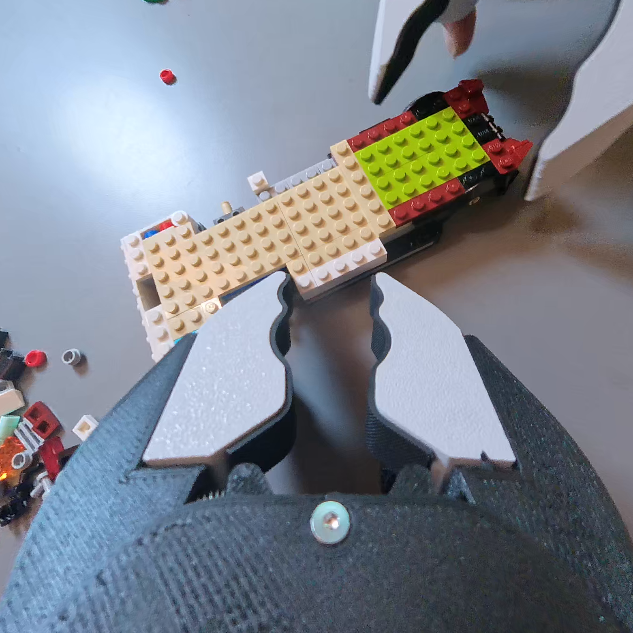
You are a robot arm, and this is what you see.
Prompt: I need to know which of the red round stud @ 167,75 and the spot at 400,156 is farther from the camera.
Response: red round stud @ 167,75

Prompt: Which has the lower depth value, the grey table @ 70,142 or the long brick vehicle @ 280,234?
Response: long brick vehicle

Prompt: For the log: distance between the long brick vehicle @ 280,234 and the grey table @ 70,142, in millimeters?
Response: 163

